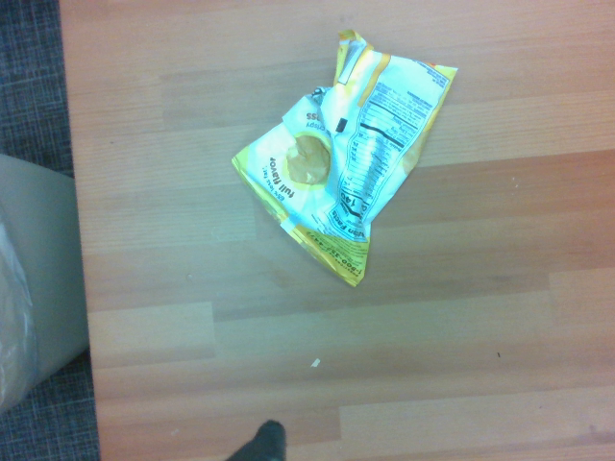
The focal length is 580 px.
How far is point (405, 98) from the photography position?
375mm

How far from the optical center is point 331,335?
418mm

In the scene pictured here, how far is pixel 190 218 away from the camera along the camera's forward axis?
42.0cm

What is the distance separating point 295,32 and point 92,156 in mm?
171

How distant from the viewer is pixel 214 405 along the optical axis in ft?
1.371

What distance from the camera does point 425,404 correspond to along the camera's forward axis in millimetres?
416

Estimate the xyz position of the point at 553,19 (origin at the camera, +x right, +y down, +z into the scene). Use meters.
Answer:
(0.173, -0.146, 0.418)

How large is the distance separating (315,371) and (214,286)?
0.094 metres

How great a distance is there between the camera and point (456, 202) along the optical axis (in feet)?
1.371

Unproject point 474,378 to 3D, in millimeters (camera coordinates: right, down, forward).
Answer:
(117, 109, 416)

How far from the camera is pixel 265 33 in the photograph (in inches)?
16.55

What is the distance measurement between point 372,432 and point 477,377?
0.275ft

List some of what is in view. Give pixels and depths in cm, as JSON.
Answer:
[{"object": "chip bag", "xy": [351, 164], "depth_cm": 37.0}]

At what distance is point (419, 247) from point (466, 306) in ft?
0.176

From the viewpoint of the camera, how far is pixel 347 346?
418 millimetres
